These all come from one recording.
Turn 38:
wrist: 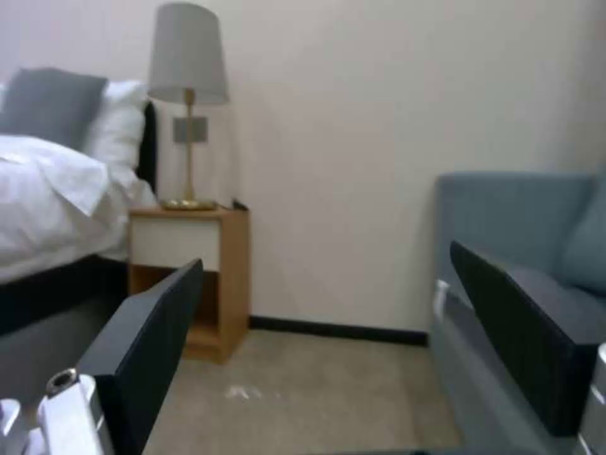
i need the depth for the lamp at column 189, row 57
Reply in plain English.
3.7 feet from the camera.
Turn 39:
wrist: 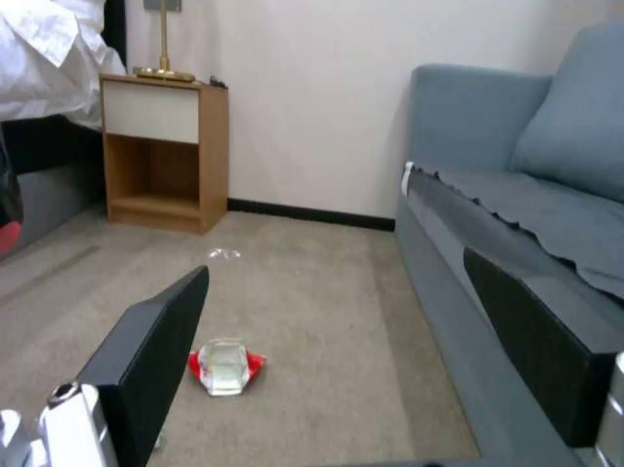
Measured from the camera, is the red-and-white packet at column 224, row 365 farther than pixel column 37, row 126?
No.
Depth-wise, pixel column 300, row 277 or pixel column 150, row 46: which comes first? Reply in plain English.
That would be pixel column 300, row 277.
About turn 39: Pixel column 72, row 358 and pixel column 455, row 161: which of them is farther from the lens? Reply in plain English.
Pixel column 455, row 161 is further.
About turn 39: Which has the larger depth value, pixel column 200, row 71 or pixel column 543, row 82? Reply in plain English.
I'd go with pixel column 200, row 71.
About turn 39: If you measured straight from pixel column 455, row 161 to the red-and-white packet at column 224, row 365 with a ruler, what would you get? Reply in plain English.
~3.5 feet
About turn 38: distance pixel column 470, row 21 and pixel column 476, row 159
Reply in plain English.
My estimate is 1.4 feet.
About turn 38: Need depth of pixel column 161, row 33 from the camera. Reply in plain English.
Roughly 3.8 feet from the viewpoint.
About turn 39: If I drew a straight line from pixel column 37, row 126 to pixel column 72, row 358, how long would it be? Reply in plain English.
Looks like 2.3 feet.
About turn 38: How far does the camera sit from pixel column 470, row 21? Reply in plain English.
About 4.1 feet.
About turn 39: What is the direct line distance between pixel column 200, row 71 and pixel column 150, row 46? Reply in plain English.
About 0.8 feet apart.
